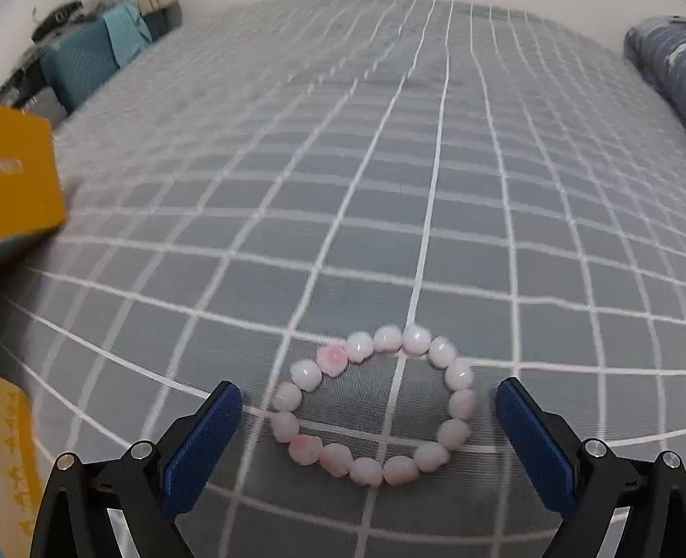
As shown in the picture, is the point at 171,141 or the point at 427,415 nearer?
the point at 427,415

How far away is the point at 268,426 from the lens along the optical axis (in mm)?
112

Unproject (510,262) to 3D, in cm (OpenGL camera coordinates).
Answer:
(8.9, 1.0, -15.3)

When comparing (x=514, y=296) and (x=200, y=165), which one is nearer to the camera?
(x=514, y=296)

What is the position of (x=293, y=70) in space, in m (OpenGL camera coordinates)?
(-0.074, 0.291, -0.369)

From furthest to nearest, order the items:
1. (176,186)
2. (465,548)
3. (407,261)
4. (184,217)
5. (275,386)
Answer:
(176,186), (184,217), (407,261), (275,386), (465,548)

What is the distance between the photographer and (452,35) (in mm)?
463

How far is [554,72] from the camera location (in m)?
0.386

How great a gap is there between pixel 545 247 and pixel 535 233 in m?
0.012

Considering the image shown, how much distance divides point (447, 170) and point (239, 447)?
0.680ft

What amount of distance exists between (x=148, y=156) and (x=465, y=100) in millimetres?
338

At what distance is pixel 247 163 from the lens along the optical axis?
0.224 meters

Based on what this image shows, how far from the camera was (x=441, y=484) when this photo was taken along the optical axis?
0.093m

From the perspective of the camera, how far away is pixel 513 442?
3.34 inches

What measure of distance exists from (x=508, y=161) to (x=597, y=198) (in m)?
0.083

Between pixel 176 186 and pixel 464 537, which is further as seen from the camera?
pixel 176 186

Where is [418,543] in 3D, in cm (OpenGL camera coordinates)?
(2.5, -9.3, -8.0)

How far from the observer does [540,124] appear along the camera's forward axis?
0.877ft

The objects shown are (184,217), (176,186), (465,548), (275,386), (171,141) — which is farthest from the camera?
(171,141)

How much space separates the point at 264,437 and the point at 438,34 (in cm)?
68.1

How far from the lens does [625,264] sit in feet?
0.481

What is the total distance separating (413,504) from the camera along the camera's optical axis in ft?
0.294

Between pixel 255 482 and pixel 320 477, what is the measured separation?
0.025m
